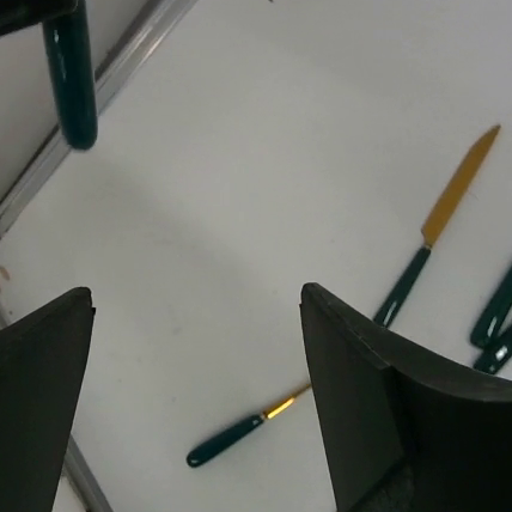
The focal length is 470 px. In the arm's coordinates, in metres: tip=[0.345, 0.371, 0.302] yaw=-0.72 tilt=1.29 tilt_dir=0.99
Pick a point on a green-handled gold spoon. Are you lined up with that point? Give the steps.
Green-handled gold spoon: pixel (208, 449)
Where the gripper would land if it went straight down: (358, 372)
Offset right in the image ~ -0.133 m
Offset up in the image ~ -0.057 m
Image right, in the arm's axes = (cos(yaw), sin(yaw)) = (cos(-0.72), sin(-0.72)) = (0.752, -0.659)
Image up, in the arm's axes = (-sin(yaw), cos(yaw)) = (0.659, 0.752)
Move = offset right * image right + offset up * image up = -0.133 * (0.752, -0.659) + (-0.057) * (0.659, 0.752) = (-0.138, 0.045) m
Goal = tip + move = (0.345, 0.371) + (-0.138, 0.045) = (0.207, 0.416) m
Length of the move = sqrt((-0.138)**2 + 0.045**2) = 0.145 m
Lined up (within 0.02 m)? 0.145 >= 0.02, so no
